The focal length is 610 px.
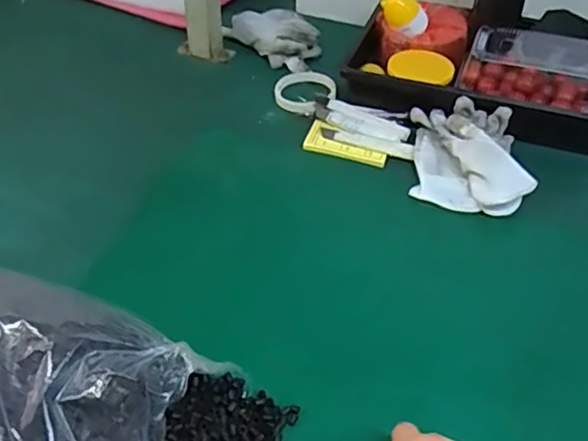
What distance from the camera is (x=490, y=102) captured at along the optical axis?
78.3 cm

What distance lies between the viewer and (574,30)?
2.951ft

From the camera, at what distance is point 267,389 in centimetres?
53.1

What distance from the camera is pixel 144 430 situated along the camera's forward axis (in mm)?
434

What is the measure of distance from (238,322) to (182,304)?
59mm

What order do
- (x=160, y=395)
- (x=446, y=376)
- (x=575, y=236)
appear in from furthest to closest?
(x=575, y=236) → (x=446, y=376) → (x=160, y=395)

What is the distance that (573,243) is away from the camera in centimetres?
65.0

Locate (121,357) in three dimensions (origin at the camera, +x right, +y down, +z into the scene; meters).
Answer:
(-0.132, 0.105, 0.465)

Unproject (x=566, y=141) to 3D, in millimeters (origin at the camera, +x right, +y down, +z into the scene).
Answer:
(346, -101, 777)

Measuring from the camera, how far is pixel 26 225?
0.677m

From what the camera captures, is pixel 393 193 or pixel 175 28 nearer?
pixel 393 193

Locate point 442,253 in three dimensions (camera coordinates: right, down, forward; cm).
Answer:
(15.5, 3.5, 63.8)

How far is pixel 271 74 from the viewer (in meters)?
0.946

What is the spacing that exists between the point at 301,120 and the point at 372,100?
10.5cm

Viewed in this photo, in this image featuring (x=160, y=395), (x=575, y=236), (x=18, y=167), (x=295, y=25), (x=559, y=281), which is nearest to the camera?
(x=160, y=395)

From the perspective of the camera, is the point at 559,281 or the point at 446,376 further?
the point at 559,281

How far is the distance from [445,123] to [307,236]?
260mm

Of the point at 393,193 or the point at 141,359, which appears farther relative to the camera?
the point at 393,193

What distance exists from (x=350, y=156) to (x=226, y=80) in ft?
0.839

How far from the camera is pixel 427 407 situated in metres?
0.519

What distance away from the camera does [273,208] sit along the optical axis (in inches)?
27.73

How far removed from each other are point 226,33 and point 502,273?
0.612 meters

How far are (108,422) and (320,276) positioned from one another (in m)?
0.260
